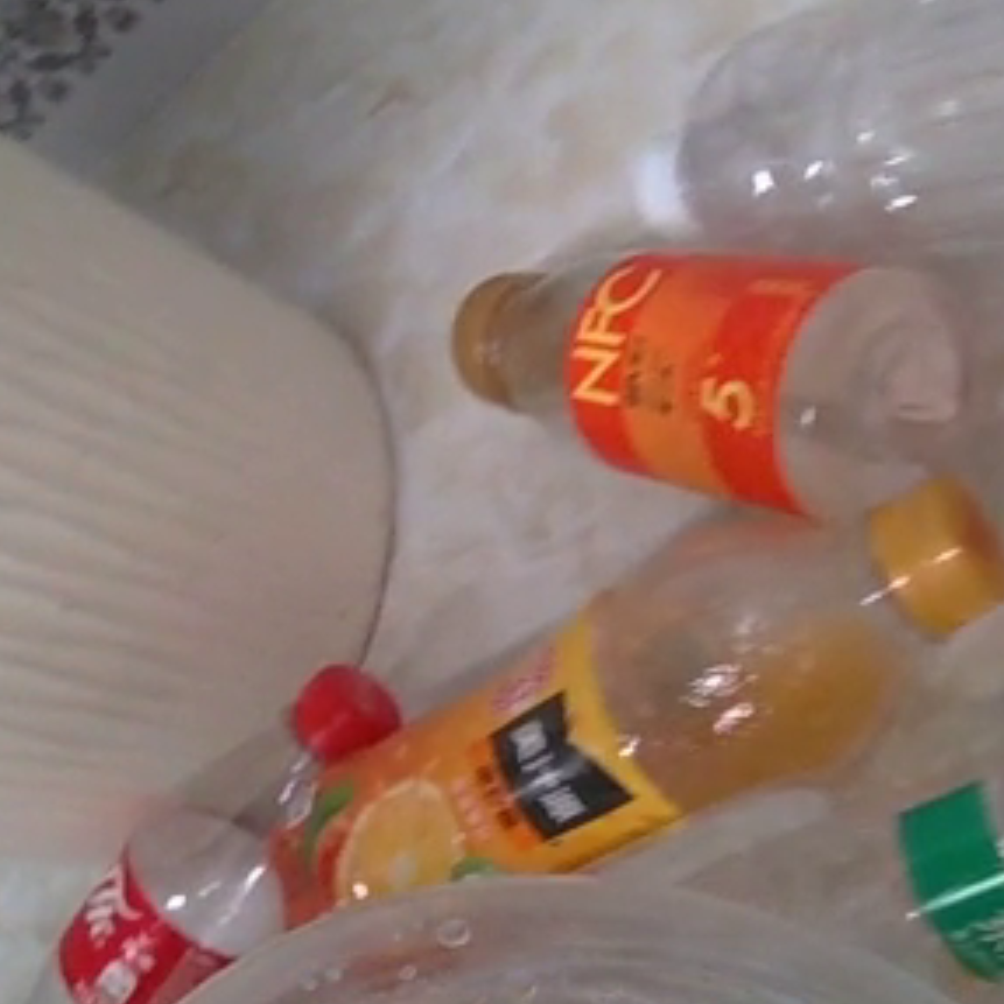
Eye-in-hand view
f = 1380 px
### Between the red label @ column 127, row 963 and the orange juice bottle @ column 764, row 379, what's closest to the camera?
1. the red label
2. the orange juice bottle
2

